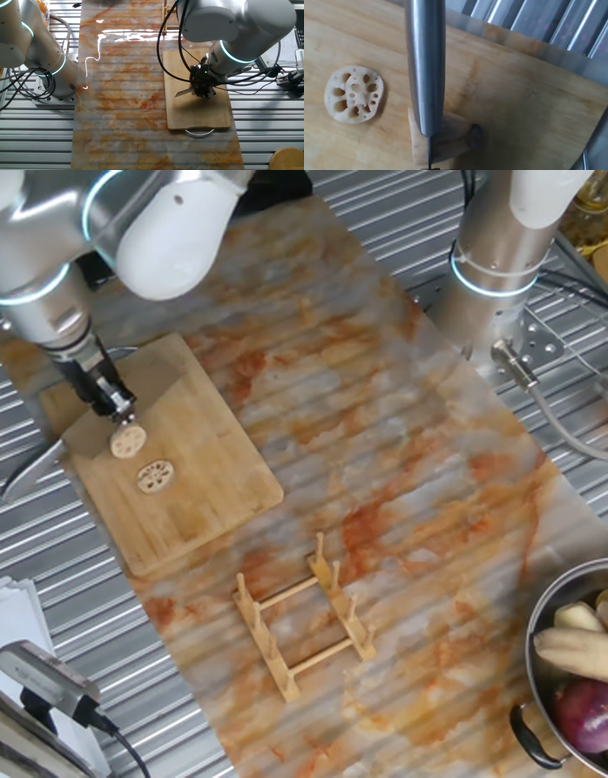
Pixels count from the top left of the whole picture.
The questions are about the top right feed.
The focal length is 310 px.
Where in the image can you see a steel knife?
(424, 47)

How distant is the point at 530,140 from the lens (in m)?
0.300

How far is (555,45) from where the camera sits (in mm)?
302

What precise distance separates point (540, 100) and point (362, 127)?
17.4 cm

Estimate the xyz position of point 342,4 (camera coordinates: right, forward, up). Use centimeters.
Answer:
(-10.4, 27.7, 7.4)

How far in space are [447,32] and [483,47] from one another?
0.036m

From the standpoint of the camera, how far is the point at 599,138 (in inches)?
12.44

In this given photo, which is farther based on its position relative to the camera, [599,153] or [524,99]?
[599,153]

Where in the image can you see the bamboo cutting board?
(537, 121)

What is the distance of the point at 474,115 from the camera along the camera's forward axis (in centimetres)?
29.6

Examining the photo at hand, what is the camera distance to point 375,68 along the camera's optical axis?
28.7 centimetres

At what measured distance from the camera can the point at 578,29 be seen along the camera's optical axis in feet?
0.981

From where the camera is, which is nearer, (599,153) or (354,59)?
(354,59)

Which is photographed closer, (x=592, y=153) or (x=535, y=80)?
(x=535, y=80)

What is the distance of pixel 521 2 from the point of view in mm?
295

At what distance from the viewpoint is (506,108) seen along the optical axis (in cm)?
29.4

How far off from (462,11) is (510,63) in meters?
0.068

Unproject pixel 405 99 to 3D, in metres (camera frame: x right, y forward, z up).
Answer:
(-0.048, 0.293, -0.014)

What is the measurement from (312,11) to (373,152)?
0.484 ft
